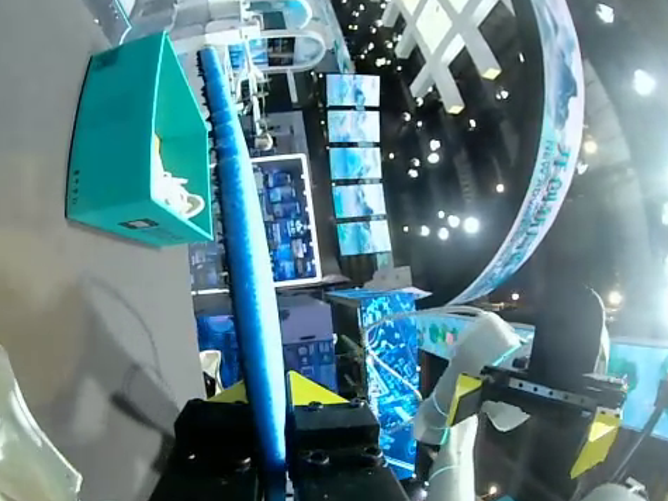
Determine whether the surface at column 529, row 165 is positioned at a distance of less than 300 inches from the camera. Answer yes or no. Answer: yes
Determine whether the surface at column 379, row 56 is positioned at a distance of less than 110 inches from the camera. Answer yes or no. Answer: no
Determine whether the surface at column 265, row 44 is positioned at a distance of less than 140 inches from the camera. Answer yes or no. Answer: no
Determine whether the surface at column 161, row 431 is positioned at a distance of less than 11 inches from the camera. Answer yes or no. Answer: no
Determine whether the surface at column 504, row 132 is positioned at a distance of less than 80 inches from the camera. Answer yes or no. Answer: no
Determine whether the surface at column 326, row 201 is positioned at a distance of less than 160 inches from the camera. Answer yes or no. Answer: no
